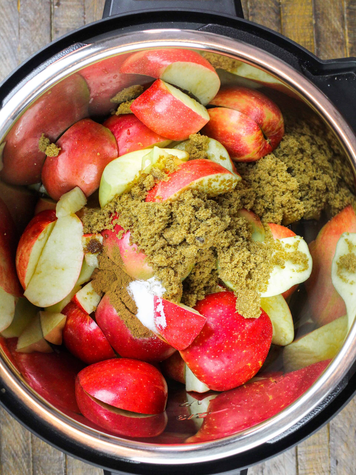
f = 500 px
Q1. Estimate the distance from the camera to the sliced apple wedge at (58, 263). A rough figure will do.
A1. Its depth is about 34 cm.

Q2. Estimate the distance from the camera to the surface at (224, 359). A rough figure will do.
A2. Its depth is about 33 cm.

Q3. Estimate the distance from the camera to the white granulated spice at (146, 299). A rough figure will do.
A3. Its depth is about 33 cm.

Q4. Estimate the distance from the camera to the surface at (105, 404). A rough figure will do.
A4. Its depth is about 32 cm.

Q5. Estimate the distance from the camera to the surface at (241, 116). A rough figure will do.
A5. Its depth is about 34 cm.

